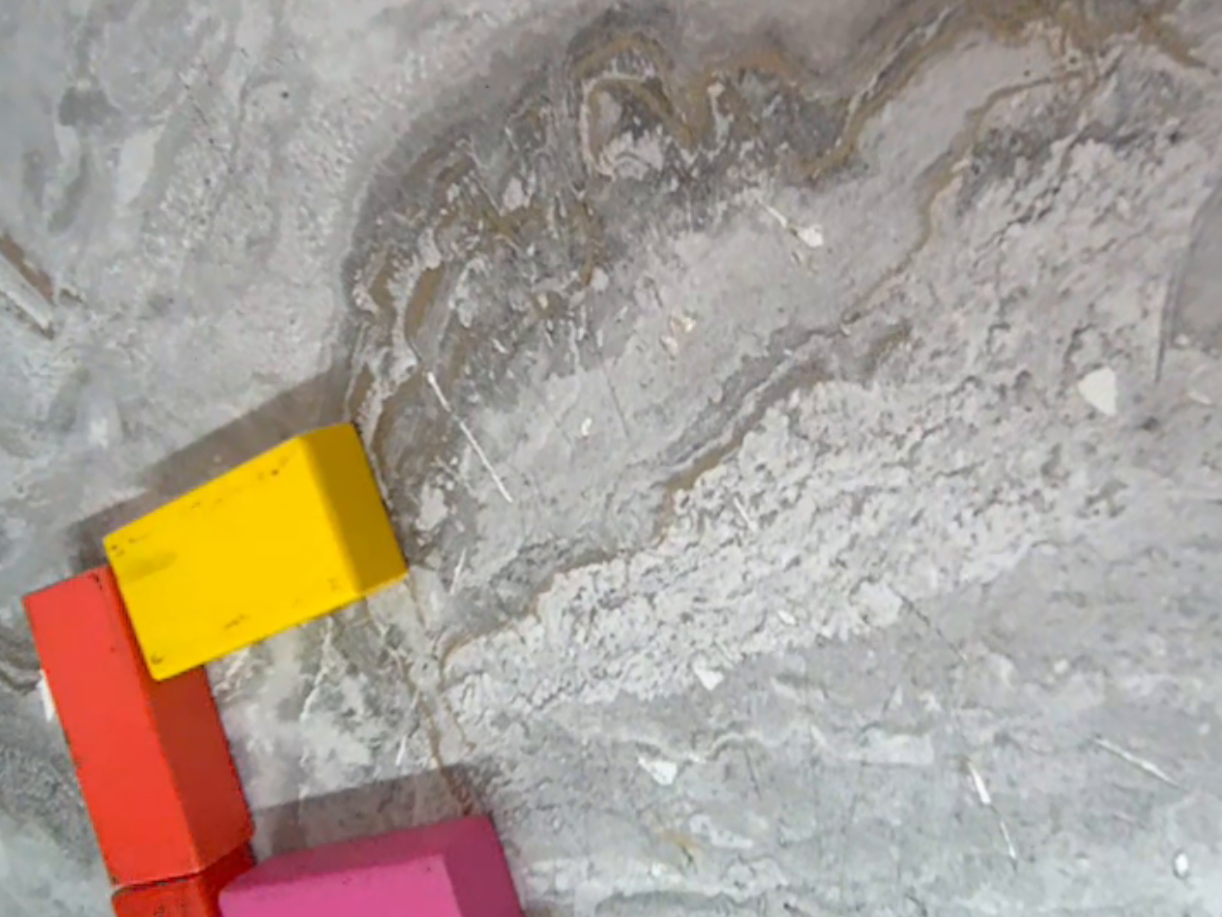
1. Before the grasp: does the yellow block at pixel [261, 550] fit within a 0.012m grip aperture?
nope
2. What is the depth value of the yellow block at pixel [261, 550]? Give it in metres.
0.212
